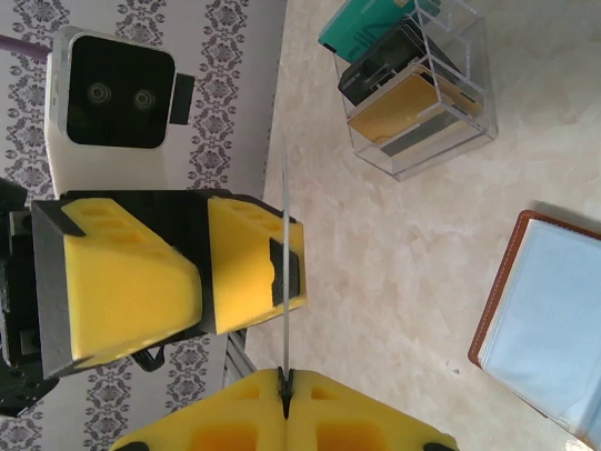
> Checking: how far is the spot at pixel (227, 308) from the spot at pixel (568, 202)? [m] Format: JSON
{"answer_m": 0.199}
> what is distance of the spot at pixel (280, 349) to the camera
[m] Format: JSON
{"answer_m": 0.589}
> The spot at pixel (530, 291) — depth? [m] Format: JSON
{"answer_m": 0.250}
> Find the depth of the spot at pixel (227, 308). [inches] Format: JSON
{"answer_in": 6.8}
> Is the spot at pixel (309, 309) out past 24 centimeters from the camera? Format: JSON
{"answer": true}
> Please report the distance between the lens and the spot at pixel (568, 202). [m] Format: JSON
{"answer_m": 0.247}
